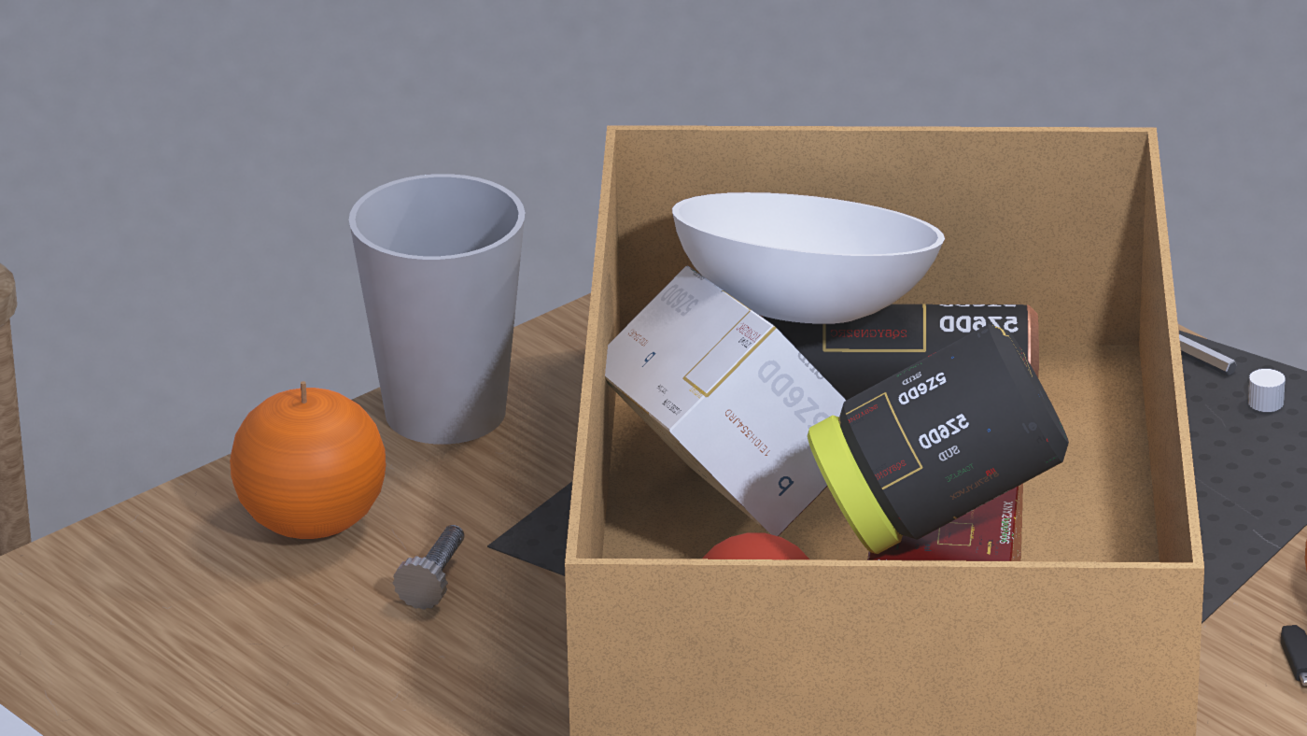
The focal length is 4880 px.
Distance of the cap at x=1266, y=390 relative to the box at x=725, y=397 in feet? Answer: 1.0 ft
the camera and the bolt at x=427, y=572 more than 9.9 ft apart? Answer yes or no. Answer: no
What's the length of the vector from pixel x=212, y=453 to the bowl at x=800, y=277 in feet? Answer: 6.4 ft
